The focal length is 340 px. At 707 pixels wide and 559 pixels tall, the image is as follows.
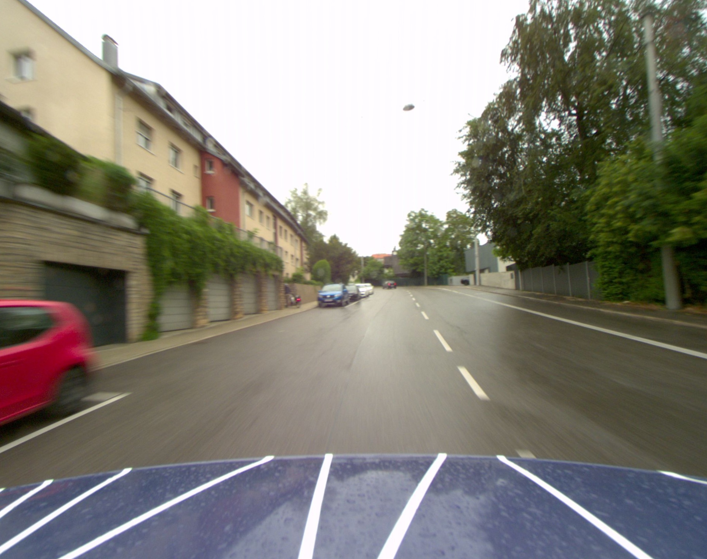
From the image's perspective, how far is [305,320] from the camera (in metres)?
15.4

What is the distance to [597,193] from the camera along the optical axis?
45.3 ft

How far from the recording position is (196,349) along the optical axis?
28.8 ft

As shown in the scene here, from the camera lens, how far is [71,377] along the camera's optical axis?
412 cm

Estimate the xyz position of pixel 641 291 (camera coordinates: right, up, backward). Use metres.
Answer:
(10.48, -0.48, -13.18)

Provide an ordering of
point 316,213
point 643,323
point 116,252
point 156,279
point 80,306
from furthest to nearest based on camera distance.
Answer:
point 316,213 > point 643,323 > point 156,279 > point 116,252 > point 80,306

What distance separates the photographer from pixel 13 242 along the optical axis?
20.1ft

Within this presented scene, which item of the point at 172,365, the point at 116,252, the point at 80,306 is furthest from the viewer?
the point at 116,252

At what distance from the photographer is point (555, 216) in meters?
17.4

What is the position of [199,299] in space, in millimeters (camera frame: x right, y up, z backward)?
(-5739, -757, -11990)

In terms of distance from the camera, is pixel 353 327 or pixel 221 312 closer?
pixel 353 327

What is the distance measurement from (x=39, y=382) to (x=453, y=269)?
206 ft

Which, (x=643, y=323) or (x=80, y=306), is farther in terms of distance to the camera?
(x=643, y=323)

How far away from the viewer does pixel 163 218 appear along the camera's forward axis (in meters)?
10.0

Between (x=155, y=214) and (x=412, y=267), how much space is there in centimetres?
5728

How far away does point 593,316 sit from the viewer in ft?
42.5

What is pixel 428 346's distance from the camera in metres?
8.42

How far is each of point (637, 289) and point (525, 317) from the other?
425 centimetres

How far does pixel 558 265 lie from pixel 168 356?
21083 millimetres

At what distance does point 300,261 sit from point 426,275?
2535 cm

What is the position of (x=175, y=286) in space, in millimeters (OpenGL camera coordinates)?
(-6023, -240, -10805)

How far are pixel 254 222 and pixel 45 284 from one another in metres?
25.0
